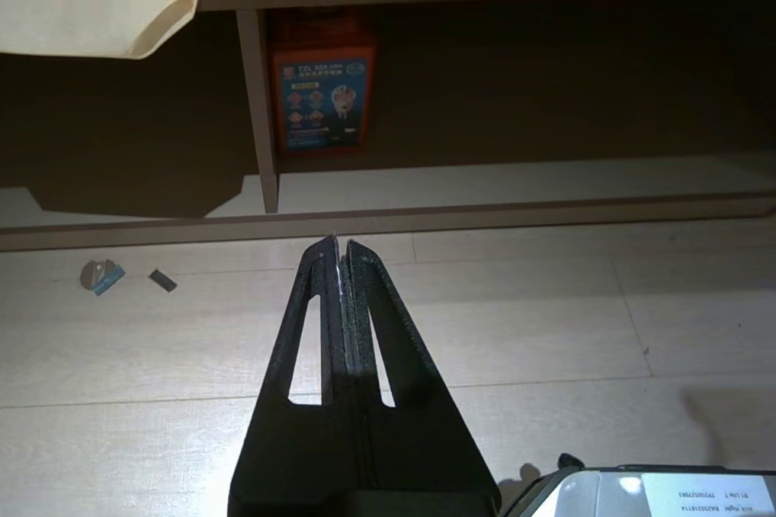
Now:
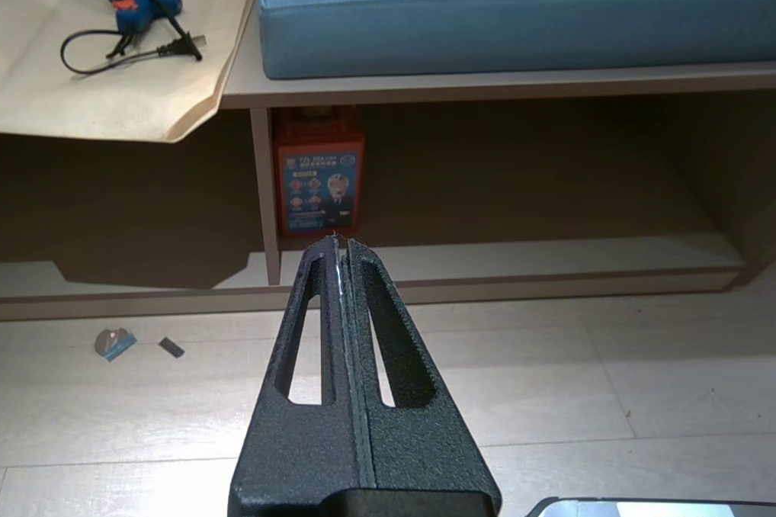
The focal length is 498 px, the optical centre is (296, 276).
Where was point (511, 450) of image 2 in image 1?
[521, 389]
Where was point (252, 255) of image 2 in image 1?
[247, 179]
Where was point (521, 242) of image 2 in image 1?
[547, 162]
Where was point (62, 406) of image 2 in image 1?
[50, 345]
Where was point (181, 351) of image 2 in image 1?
[173, 285]
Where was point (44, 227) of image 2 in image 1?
[13, 147]
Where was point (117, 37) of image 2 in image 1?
out of view
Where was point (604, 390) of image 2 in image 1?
[623, 326]
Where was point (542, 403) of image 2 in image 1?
[556, 339]
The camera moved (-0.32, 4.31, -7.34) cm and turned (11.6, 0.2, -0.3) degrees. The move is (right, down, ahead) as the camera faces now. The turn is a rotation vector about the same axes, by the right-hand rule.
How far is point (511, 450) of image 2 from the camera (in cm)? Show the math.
Match in image 1: (521, 389)
Lens distortion: small
With the camera's turn undone = (521, 389) rotated by (-11.6, -0.2, 0.3) degrees = (534, 503)
Disparity in y = 503 - 450 = 53 px
Pixels from centre = 503 - 276 = 227 px
Depth = (focal length * move down - pixels from centre * move ahead) / disparity = (498 * 4.31 - 227 * (-7.34)) / 53 = (2146.38 - (-1666.18)) / 53 = 3812.56 / 53 = 71.9 cm
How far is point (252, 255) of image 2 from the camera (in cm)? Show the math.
Match in image 1: (247, 179)
Lens distortion: small
With the camera's turn undone = (247, 179) rotated by (-11.6, -0.2, 0.3) degrees = (246, 281)
Disparity in y = 281 - 255 = 26 px
Pixels from centre = 281 - 276 = 5 px
Depth = (focal length * move down - pixels from centre * move ahead) / disparity = (498 * 4.31 - 5 * (-7.34)) / 26 = (2146.38 - (-36.7)) / 26 = 2183.08 / 26 = 84.0 cm
